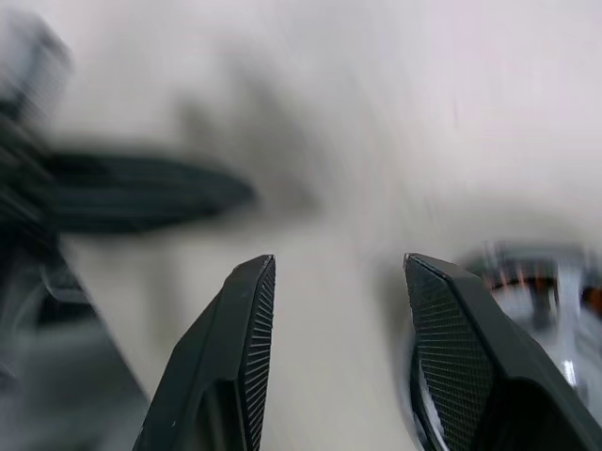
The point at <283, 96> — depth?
Approximately 7.6 inches.
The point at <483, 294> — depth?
Approximately 2.9 inches.
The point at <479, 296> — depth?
Approximately 2.8 inches.
